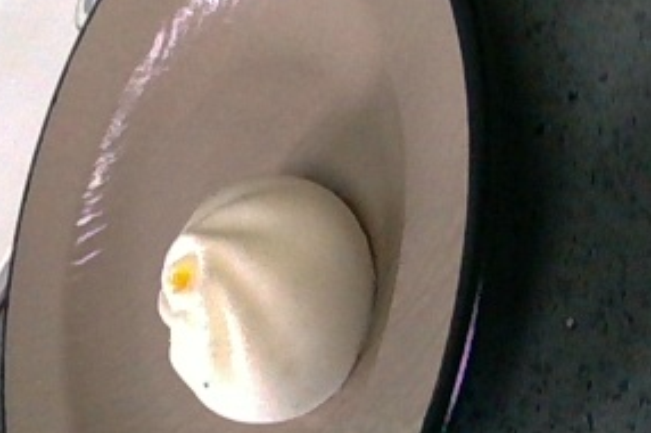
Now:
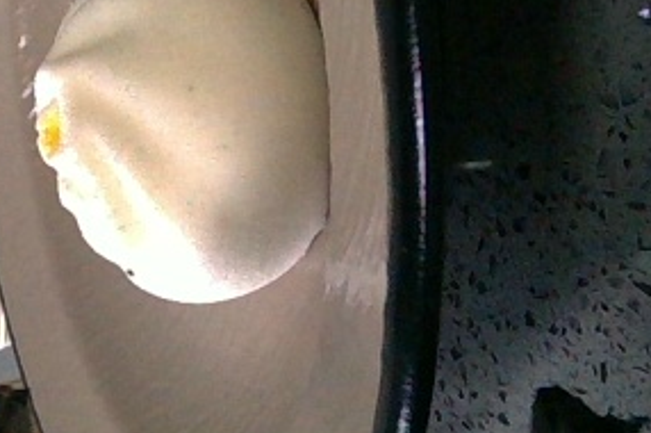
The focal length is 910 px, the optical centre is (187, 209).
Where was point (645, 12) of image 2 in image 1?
[569, 322]
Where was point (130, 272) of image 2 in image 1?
[203, 385]
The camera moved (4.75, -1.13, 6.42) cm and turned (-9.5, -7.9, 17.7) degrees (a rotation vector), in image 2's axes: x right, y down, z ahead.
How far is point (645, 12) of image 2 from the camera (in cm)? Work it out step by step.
In image 1: (569, 322)
Lens distortion: small
With the camera's turn undone = (569, 322) rotated by (9.5, 7.9, -17.7) degrees = (721, 24)
Disparity in x = 721 − 645 = 76 px
Pixels from centre = 721 − 187 = 534 px
Depth = (focal length × move right − pixels from centre × move ahead) ÷ disparity = (910 × 4.75 − 534 × 6.42) ÷ 76 = (4322.5 − 3428.28) ÷ 76 = 894.22 ÷ 76 = 11.8 cm
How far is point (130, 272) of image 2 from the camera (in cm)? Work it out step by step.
In image 1: (203, 385)
Lens distortion: small
With the camera's turn undone = (203, 385) rotated by (9.5, 7.9, -17.7) degrees = (356, 203)
Disparity in x = 356 − 130 = 226 px
Pixels from centre = 356 − 187 = 169 px
Depth = (focal length × move right − pixels from centre × move ahead) ÷ disparity = (910 × 4.75 − 169 × 6.42) ÷ 226 = (4322.5 − 1084.98) ÷ 226 = 3237.52 ÷ 226 = 14.3 cm
